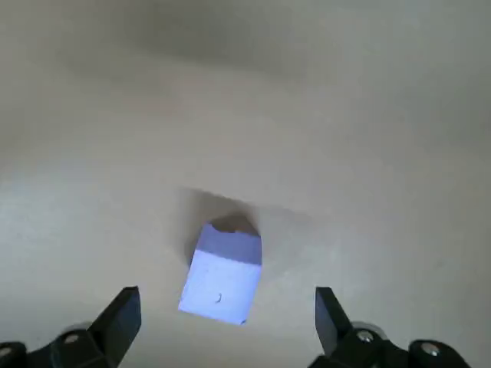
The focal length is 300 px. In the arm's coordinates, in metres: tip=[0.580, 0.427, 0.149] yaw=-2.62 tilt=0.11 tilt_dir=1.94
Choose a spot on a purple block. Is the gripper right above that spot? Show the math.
Purple block: at (224, 274)
Spot straight below the gripper: (240, 207)
Gap right in the image ≈ -0.011 m
Gap up in the image ≈ -0.032 m
Image right, in the arm's axes = (cos(yaw), sin(yaw)) = (cos(-2.62), sin(-2.62)) = (-0.867, -0.498)
Image up, in the arm's axes = (-sin(yaw), cos(yaw)) = (0.498, -0.867)
Move = gap right × image right + gap up × image up = -0.011 × (-0.867, -0.498) + (-0.032) × (0.498, -0.867) = (-0.006, 0.033) m
Target = tip + move = (0.580, 0.427) + (-0.006, 0.033) = (0.574, 0.460) m
Length of the move = √((-0.006)² + 0.033²) = 0.034 m
Lined up (within 0.02 m)? 0.034 ≥ 0.02, so no
